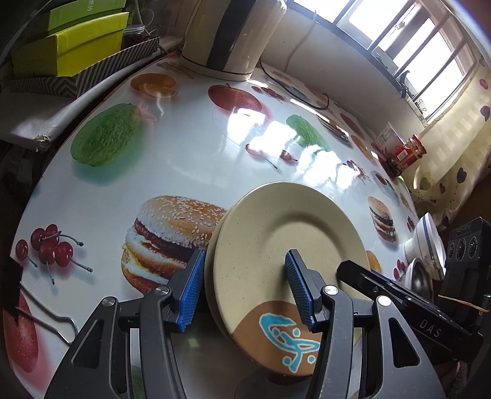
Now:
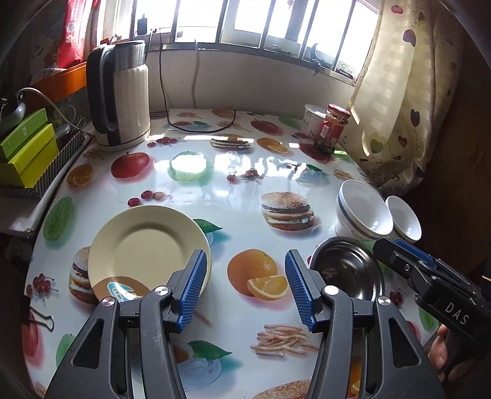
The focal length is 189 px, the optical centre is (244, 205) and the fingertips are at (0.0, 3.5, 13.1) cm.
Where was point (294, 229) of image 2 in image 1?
[387, 239]
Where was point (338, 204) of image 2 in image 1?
[415, 229]
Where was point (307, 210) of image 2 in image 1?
[392, 225]
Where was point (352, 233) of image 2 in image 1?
[424, 258]
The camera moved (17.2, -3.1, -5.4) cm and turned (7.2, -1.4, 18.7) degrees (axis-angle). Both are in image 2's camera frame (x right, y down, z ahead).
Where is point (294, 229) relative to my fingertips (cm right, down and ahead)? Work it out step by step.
Match in image 1: (387, 239)
Lens distortion: too large to triangulate
Estimated depth ≈ 28.1 cm
Right of the camera ≈ 7.7 cm
Down from the camera ≈ 3.6 cm
From the fingertips = (right, down, depth) − fingertips = (7.7, 3.6, 28.1) − (0.0, 3.5, 13.1) = (7.7, 0.1, 15.0) cm
Is that point where the fingertips would close? no
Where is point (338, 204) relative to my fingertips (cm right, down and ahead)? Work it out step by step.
Match in image 1: (415, 229)
Lens distortion: too large to triangulate
Estimated depth ≈ 25.5 cm
Right of the camera ≈ 14.0 cm
Down from the camera ≈ -0.2 cm
From the fingertips = (right, down, depth) − fingertips = (14.0, -0.2, 25.5) − (0.0, 3.5, 13.1) = (14.0, -3.7, 12.4) cm
Is that point where the fingertips would close? no
